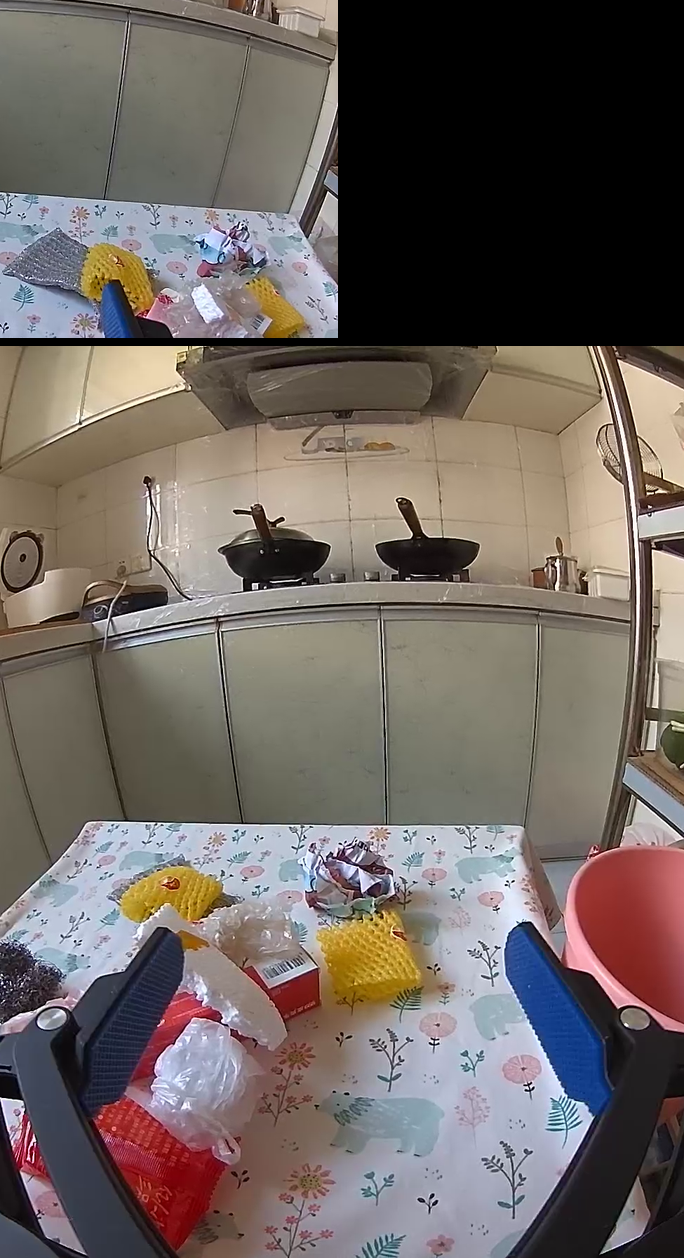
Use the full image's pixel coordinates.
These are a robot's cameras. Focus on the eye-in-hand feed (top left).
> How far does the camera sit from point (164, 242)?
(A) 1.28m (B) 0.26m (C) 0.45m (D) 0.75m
C
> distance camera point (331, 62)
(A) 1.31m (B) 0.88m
A
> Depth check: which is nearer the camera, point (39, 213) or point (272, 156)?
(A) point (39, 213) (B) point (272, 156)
A
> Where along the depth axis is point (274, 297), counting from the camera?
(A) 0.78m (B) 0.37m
B
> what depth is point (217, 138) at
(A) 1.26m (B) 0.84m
A
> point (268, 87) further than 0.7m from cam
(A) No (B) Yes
B
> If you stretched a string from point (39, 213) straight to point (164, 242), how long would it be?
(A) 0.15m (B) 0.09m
A
